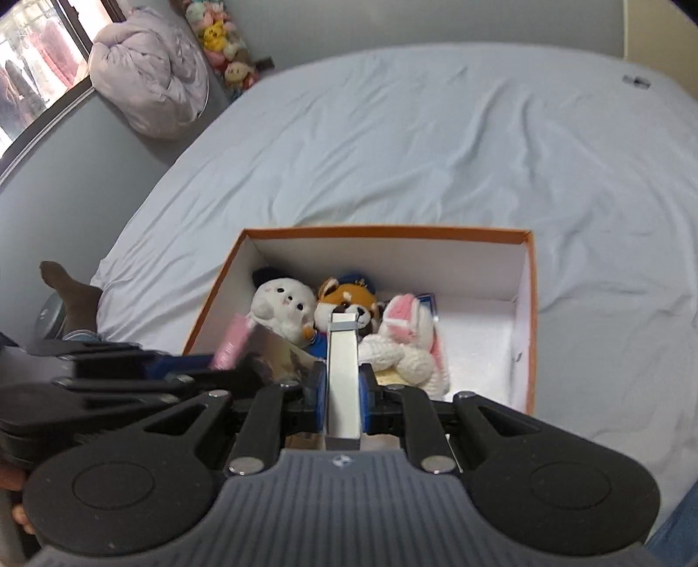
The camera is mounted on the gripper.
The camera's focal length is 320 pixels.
Verify: the orange box @ (392,230) has smaller depth from the camera than point (196,407).
=> No
Tell me how far into the scene the white box @ (343,380) sits, measured from the camera. Roughly is fine.
=> 128 mm
Next: depth of point (106,250) minus depth of point (460,170). Roughly is fine.
=> 829 mm
